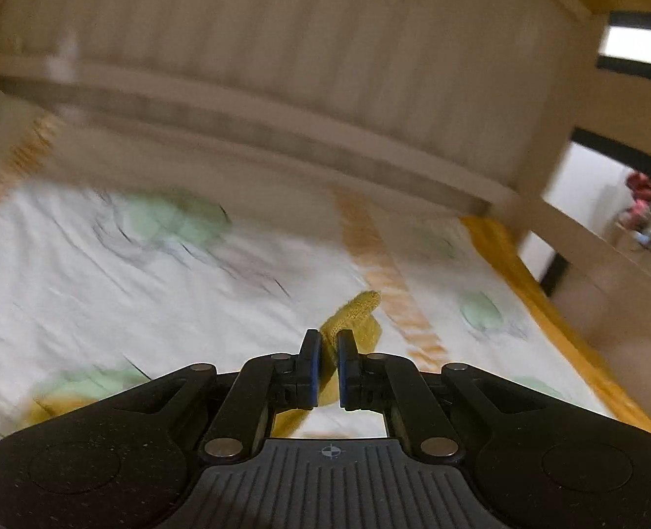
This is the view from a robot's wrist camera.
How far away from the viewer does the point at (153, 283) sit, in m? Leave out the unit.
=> 0.481
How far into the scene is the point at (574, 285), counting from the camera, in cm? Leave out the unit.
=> 82.6
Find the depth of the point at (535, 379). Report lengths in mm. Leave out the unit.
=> 551
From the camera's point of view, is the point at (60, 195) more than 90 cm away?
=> No
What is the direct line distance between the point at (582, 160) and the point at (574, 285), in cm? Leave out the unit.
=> 49.4
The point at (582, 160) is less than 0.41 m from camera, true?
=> No
